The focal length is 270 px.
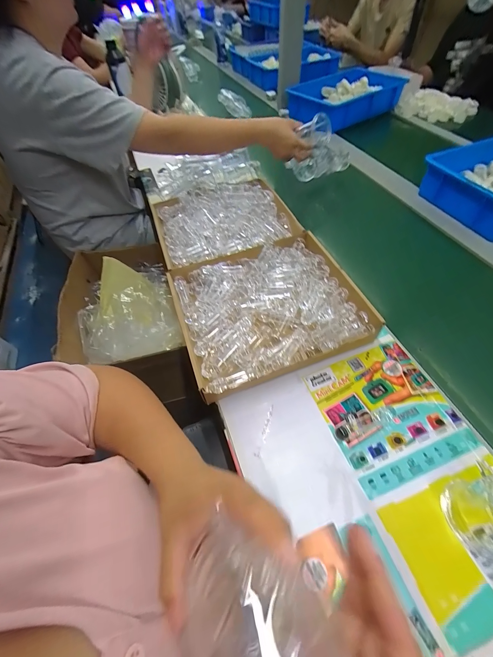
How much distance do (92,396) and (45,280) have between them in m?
1.865

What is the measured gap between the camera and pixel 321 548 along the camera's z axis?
33.0cm

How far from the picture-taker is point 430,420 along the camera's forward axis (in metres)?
0.403

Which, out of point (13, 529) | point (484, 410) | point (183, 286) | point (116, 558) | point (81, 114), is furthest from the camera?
point (484, 410)

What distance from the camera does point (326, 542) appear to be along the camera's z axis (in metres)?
0.332

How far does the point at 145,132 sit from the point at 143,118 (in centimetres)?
2.6

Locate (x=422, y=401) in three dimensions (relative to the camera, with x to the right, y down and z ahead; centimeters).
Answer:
(26.9, 11.2, 41.9)

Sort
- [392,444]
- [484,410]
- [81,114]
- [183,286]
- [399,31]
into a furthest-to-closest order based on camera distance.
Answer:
[399,31] > [484,410] > [81,114] > [183,286] > [392,444]

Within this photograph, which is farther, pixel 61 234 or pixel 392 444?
pixel 61 234

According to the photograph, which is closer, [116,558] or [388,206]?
[116,558]

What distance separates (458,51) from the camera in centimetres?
128.5

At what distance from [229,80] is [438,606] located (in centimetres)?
209.6

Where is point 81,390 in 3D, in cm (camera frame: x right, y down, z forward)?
(-18.8, 7.0, 31.3)

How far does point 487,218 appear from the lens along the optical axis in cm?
61.7

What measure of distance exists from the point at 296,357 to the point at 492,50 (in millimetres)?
1624

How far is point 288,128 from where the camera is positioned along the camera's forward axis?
67.5cm

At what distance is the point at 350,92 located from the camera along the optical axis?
111.5 cm

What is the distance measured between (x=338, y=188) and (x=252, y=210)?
0.986ft

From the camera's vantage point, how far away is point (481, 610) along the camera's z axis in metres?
0.290

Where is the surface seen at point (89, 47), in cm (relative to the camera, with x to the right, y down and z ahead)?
(-102.4, -183.2, 178.7)

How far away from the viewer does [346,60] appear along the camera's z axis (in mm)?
1509

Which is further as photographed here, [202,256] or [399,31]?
[399,31]

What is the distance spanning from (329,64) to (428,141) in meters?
0.795
